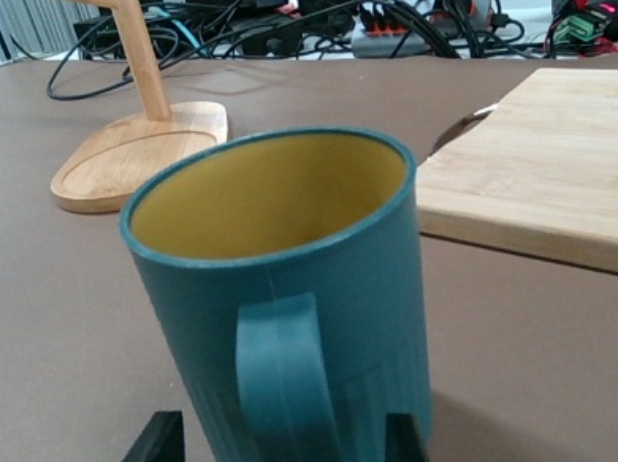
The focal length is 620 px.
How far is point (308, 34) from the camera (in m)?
0.869
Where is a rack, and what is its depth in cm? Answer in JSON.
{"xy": [132, 54], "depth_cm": 54.1}
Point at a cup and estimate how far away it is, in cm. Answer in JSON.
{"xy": [284, 307], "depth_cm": 13.6}
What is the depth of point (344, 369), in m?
0.154
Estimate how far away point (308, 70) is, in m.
0.681
